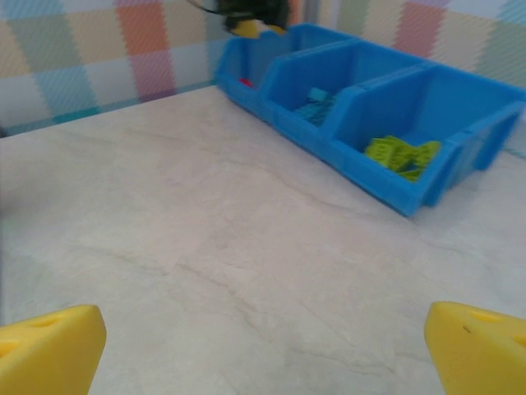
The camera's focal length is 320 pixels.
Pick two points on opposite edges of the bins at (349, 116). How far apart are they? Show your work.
True size ~ 48.8 cm
Endpoints: (216, 75), (492, 161)
Size in pixels = sqrt((492 - 216)**2 + (161 - 75)**2) = 289 px
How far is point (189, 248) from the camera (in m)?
0.37
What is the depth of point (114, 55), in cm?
63.8
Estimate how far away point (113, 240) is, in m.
0.38
